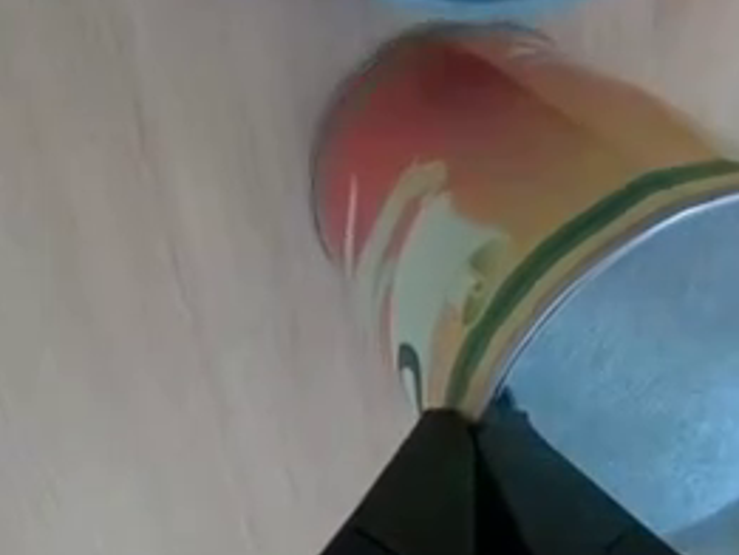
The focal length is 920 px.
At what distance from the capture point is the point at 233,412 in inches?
8.55

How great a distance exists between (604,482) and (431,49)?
95 mm

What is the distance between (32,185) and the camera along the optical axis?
18.3cm

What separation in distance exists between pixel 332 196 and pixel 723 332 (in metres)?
0.082

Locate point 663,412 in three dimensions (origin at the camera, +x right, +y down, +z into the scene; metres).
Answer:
(0.043, 0.020, 0.136)

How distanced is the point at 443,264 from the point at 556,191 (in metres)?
0.019

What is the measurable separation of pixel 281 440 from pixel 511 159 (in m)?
0.113

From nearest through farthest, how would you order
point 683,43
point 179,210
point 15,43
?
1. point 15,43
2. point 179,210
3. point 683,43

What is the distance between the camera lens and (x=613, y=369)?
0.429 feet

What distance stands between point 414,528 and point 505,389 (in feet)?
0.145

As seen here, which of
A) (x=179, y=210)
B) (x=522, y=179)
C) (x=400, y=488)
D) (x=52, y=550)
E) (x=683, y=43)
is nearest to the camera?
(x=400, y=488)

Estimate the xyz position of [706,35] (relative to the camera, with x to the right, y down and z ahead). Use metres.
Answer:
(0.098, -0.070, 0.270)

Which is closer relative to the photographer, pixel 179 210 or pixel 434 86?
pixel 434 86

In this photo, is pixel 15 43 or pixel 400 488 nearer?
pixel 400 488

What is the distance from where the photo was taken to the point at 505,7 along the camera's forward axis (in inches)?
5.76

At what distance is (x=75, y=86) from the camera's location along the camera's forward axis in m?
0.178

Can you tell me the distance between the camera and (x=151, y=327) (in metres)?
0.202

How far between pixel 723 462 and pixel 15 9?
146mm

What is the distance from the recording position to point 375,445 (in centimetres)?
23.3

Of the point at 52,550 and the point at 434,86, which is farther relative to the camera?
the point at 52,550

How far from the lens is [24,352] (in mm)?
196

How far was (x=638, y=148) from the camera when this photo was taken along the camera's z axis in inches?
4.97

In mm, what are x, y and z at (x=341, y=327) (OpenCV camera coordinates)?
(-7, 12, 217)
